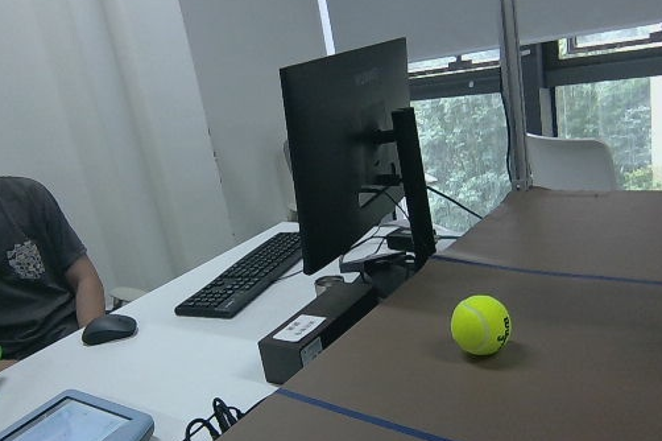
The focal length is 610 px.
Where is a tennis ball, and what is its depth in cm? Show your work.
Position in the image: (480, 325)
Opposite edges: (451, 324), (511, 324)
Apparent size = 511 − 451 = 60 px
Actual size ≈ 6.6 cm
Depth = focal length × actual size / apparent size = 610 × 6.6 / 60 = 67.1 cm
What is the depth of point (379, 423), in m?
0.628
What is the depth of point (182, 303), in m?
1.257
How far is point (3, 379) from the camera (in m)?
1.114
